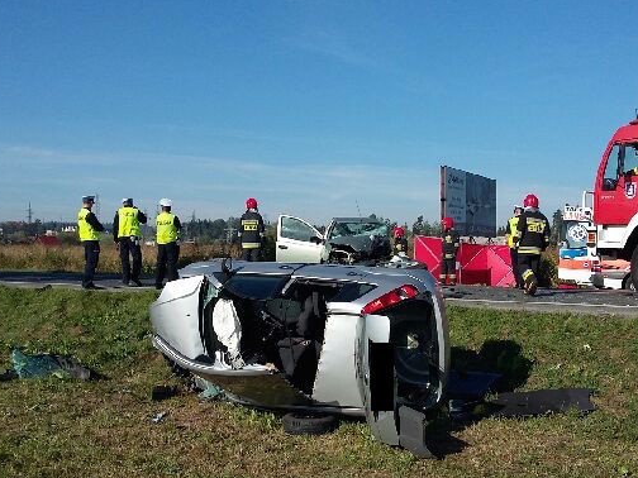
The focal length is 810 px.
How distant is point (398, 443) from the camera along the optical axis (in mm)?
6492

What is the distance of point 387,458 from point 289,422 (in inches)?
45.8

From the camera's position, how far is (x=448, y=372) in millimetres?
7403

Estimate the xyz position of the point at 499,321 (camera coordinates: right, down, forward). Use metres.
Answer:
(2.35, 1.08, 10.47)

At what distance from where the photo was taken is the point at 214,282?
25.8 ft

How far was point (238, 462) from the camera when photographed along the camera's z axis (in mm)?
6313

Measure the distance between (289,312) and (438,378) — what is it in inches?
61.0

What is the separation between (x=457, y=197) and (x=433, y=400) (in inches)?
853

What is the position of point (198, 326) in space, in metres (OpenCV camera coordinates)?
(-1.17, 0.85, 7.92)

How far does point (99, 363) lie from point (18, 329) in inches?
127

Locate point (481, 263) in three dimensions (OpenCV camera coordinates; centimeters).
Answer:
(401, 61, 1986)

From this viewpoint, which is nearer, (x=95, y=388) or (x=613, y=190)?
(x=95, y=388)

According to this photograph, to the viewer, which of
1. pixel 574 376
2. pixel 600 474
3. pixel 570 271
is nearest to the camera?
pixel 600 474

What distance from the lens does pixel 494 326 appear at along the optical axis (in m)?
10.3

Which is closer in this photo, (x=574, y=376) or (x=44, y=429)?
(x=44, y=429)

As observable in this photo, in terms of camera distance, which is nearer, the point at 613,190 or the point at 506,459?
the point at 506,459

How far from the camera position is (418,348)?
24.4ft

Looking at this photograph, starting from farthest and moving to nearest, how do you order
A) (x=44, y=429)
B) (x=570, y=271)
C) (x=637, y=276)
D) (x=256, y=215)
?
(x=570, y=271) → (x=256, y=215) → (x=637, y=276) → (x=44, y=429)

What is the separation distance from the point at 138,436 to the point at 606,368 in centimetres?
499

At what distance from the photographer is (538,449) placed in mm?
6544

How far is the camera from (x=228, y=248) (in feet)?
55.5

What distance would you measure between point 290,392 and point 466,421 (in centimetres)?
168

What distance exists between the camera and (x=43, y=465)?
6.12m
